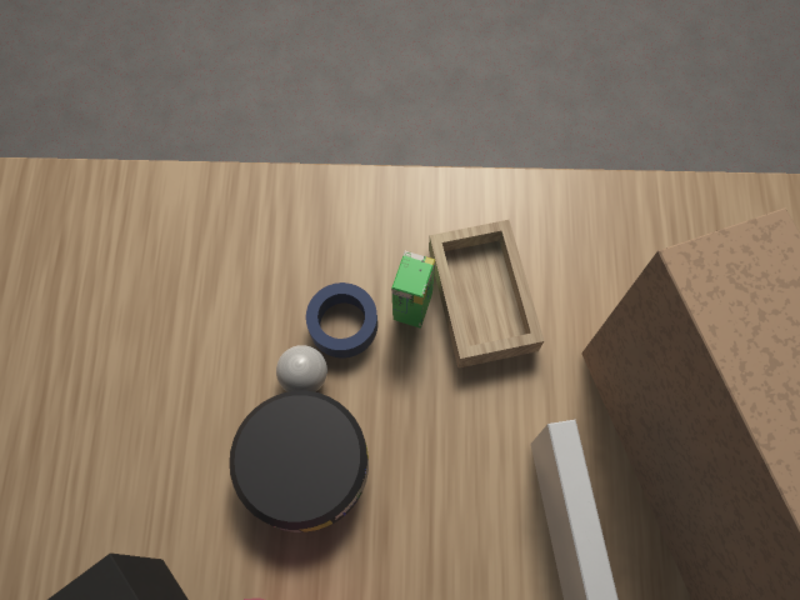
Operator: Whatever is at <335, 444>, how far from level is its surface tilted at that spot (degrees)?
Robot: 0°
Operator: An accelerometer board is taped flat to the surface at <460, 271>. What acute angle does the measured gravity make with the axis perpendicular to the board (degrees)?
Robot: 0°
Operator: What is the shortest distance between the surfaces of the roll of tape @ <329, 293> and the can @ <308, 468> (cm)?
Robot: 3.3 cm
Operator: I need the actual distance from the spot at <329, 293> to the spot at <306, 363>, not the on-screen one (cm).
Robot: 5.6 cm
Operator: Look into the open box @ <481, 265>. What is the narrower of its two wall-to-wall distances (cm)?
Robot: 4.3 cm
